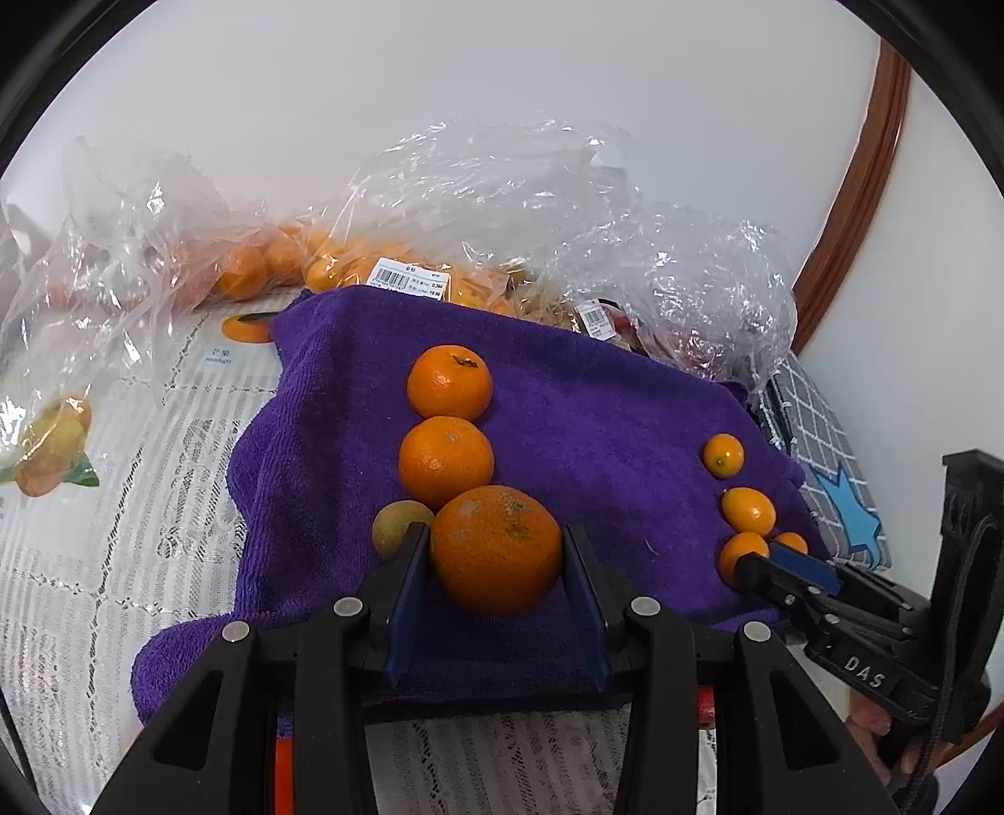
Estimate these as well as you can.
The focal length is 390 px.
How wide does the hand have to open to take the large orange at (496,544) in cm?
Approx. 3.8 centimeters.
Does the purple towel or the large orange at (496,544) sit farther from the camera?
The purple towel.
